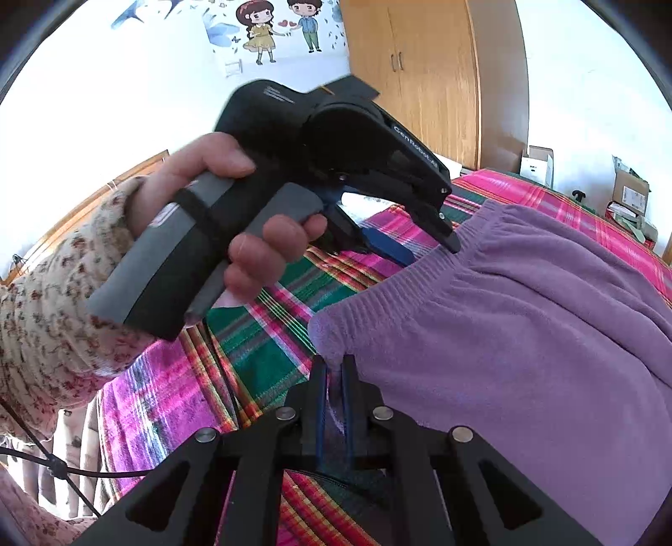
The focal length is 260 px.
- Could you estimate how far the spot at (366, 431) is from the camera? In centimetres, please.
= 7.4
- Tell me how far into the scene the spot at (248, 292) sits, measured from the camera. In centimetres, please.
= 11.4
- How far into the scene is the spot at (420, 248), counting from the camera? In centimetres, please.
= 24.9
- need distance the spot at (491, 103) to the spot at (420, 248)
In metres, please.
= 0.976
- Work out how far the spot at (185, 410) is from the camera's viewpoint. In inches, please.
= 6.1
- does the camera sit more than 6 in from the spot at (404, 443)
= No.
